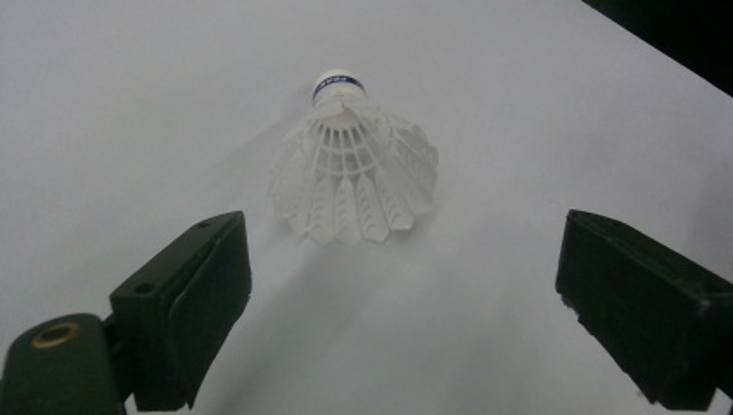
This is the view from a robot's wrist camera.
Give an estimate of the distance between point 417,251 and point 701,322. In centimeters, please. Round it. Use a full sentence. The real-world distance between point 417,251 and point 701,322 is approximately 11 centimetres.
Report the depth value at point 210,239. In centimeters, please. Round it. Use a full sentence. The depth at point 210,239 is 8 centimetres.
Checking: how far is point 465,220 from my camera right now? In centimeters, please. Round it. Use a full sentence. The camera sees point 465,220 at a depth of 18 centimetres.
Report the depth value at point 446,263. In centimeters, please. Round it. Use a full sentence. The camera sees point 446,263 at a depth of 16 centimetres.
